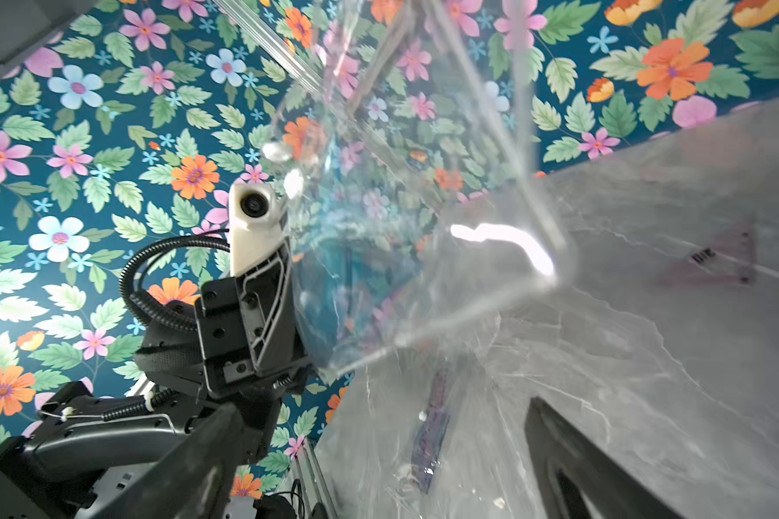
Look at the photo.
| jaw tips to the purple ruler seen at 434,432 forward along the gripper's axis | 0.223 meters |
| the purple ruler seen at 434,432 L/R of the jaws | right |
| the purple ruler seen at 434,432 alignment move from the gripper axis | 0.087 meters to the right, then 0.343 meters down |
